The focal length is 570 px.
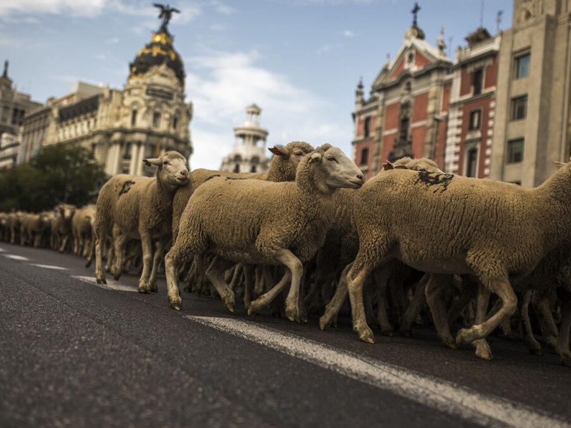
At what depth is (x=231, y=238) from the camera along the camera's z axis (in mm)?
5789

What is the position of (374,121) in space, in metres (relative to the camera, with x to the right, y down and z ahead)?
(6.37, -6.61, 40.95)

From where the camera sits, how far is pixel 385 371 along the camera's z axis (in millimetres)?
3440

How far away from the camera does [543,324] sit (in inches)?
236

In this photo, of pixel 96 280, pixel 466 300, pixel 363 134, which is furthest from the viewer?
pixel 363 134

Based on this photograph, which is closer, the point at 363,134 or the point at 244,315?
the point at 244,315

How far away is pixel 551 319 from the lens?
19.6 ft

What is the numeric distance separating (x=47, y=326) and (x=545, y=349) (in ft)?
16.0

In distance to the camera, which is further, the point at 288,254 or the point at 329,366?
the point at 288,254

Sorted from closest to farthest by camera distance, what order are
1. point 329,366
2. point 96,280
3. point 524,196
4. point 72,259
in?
1. point 329,366
2. point 524,196
3. point 96,280
4. point 72,259

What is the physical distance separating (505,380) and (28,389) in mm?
2761

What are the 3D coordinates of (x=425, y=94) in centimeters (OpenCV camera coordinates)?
(877, -747, 3589)

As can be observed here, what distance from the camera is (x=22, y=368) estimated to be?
2.73 m

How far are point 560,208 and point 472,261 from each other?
33.9 inches

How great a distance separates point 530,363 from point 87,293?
4.63 meters

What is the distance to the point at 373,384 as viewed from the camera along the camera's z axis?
3049 millimetres

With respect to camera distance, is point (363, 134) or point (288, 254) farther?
point (363, 134)

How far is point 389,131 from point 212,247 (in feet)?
111

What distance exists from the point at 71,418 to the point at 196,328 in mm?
2349

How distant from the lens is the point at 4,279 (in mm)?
7172

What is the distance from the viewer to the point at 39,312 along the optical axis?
457 cm

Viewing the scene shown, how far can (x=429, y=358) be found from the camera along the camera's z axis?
13.9ft

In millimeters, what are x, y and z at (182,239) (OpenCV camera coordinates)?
(-1097, 277, 6132)
